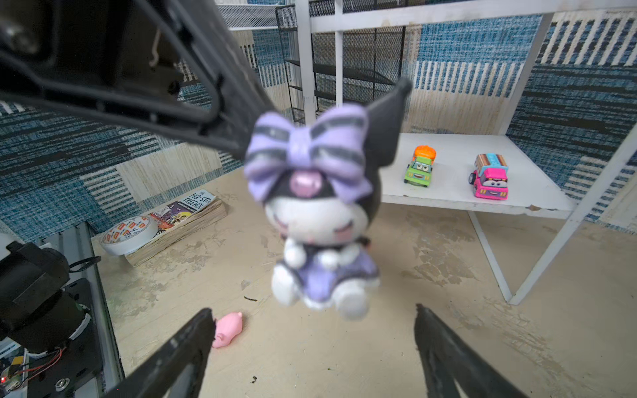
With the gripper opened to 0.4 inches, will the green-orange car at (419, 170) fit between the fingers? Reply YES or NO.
NO
